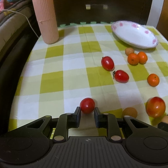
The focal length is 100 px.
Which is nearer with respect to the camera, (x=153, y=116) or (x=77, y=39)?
(x=153, y=116)

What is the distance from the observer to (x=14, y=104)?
0.608ft

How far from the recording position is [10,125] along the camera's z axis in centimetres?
15.8

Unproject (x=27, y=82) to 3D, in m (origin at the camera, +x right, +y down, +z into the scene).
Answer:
(-0.144, -0.004, 0.218)

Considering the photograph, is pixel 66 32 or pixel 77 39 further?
pixel 66 32

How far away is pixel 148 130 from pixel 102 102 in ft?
0.426

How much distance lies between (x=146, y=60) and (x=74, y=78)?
204 mm

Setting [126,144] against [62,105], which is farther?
[62,105]

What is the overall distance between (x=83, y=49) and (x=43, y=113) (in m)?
0.209

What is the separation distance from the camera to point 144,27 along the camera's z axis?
302 mm

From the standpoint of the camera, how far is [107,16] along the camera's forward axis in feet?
1.167

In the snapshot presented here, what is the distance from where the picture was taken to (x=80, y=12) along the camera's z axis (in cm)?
34.1

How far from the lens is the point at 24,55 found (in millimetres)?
284

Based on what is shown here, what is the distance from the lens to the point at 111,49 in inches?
10.84

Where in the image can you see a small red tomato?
(87, 105)

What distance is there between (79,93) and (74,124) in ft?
0.327

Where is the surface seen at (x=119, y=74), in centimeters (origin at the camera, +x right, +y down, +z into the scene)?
(7.7, -2.2, 19.8)

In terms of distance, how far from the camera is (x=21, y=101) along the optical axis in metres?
0.190
